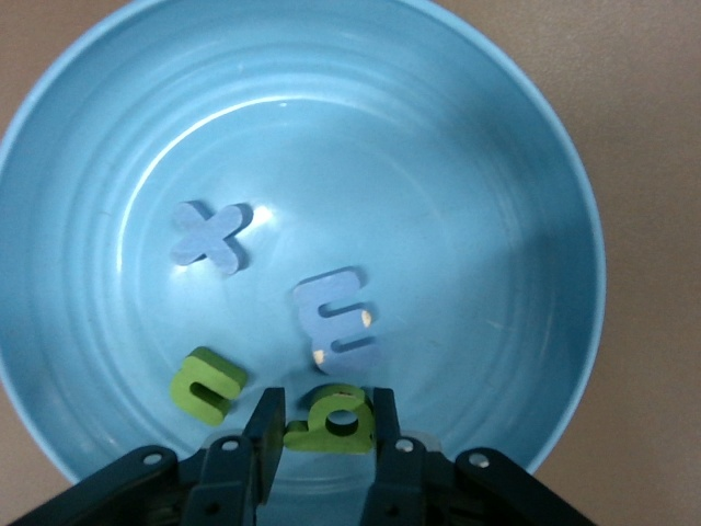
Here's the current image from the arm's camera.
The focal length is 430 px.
So how far is the spot at pixel (x=31, y=262) from the sky-blue round plate near (x=515, y=219) in inches? A rough figure will do. Answer: about 7 in
Tell me the distance between the camera and the sky-blue round plate near (x=515, y=219). In inches, please. A rough figure will do. Answer: about 6 in
The spot at pixel (x=315, y=48) nearer to the lens than the spot at pixel (x=664, y=455)? Answer: yes
does the spot at pixel (x=237, y=156) exceed 12 in in distance from the camera Answer: no
Is the spot at pixel (x=630, y=106) at less than 4.2 in from the camera? Answer: no
